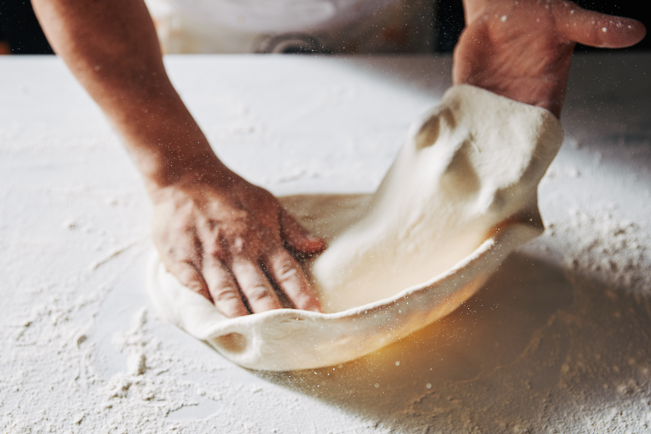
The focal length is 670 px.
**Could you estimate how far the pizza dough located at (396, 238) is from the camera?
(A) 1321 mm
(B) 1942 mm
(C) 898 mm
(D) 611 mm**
(D)

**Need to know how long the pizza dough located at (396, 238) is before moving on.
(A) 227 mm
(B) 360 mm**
(B)

